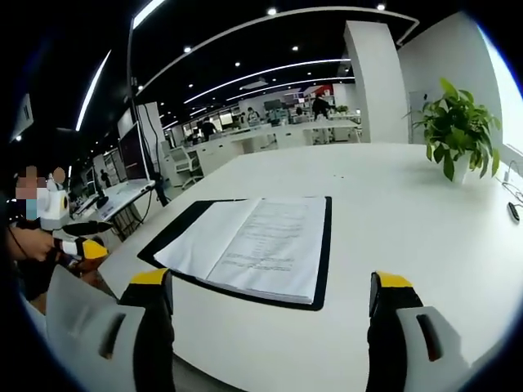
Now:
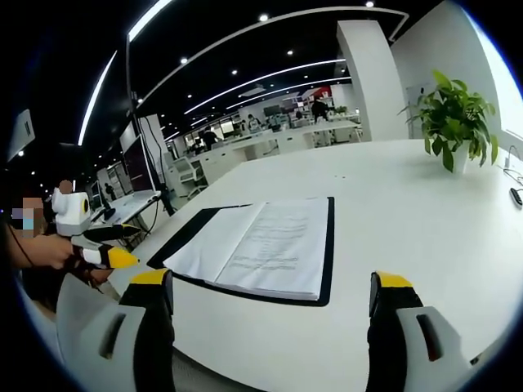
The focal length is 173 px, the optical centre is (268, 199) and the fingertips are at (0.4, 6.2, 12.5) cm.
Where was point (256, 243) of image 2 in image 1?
[250, 241]
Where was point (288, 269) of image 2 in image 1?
[282, 270]
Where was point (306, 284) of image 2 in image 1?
[301, 287]
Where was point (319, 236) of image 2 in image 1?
[315, 237]
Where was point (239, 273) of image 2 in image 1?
[232, 272]
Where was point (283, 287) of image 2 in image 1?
[277, 288]
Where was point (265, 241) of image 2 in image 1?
[260, 239]
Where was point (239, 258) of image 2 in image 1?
[232, 255]
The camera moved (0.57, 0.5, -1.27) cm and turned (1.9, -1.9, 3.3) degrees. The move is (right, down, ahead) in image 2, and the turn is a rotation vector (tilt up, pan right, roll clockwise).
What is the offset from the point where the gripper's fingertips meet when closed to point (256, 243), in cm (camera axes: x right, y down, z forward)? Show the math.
Match in image 1: (250, 241)
Lens distortion: small
Corrected for the turn = (250, 241) rotated by (-1.9, 1.9, -3.3) degrees = (258, 248)
Shift in y = 248 - 243 = 5 px, too small to triangulate
Depth ≈ 35.5 cm
Right of the camera ≈ -2.6 cm
Down from the camera ≈ 9.3 cm
Offset = (right, down, depth) - fingertips = (-2.6, 9.3, 35.5) - (0.4, 6.2, 12.5) = (-3.0, 3.1, 23.0) cm
Would closing now pinch that exact spot? no
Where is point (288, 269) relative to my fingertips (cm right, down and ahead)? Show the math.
Match in image 1: (282, 270)
Lens distortion: small
Corrected for the turn = (282, 270) rotated by (-1.9, 1.9, -3.3) degrees = (292, 276)
Shift in y = 276 - 269 = 7 px, too small to triangulate
Depth ≈ 26.7 cm
Right of the camera ≈ 3.2 cm
Down from the camera ≈ 11.5 cm
Offset = (right, down, depth) - fingertips = (3.2, 11.5, 26.7) - (0.4, 6.2, 12.5) = (2.8, 5.3, 14.2) cm
Would closing now pinch that exact spot? no
